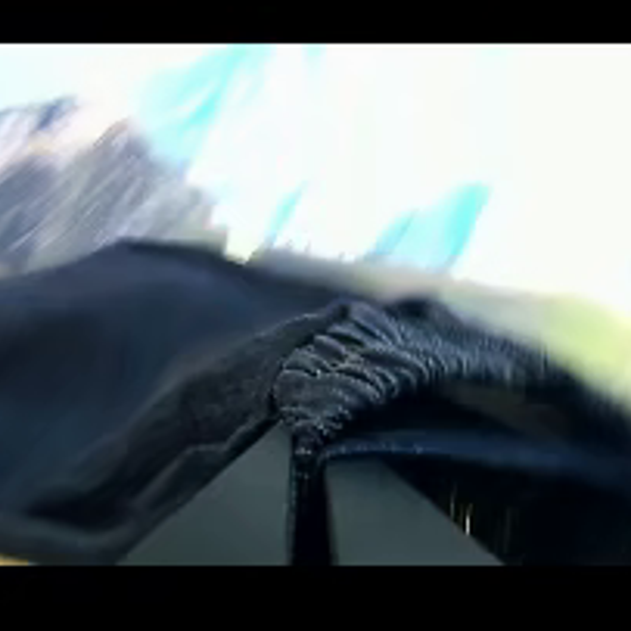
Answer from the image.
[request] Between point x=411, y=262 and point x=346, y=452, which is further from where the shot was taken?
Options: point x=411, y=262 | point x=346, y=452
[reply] point x=411, y=262
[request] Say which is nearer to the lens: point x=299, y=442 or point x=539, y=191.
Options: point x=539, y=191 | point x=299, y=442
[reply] point x=299, y=442
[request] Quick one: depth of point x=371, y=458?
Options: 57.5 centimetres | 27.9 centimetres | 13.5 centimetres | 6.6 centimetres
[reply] 13.5 centimetres
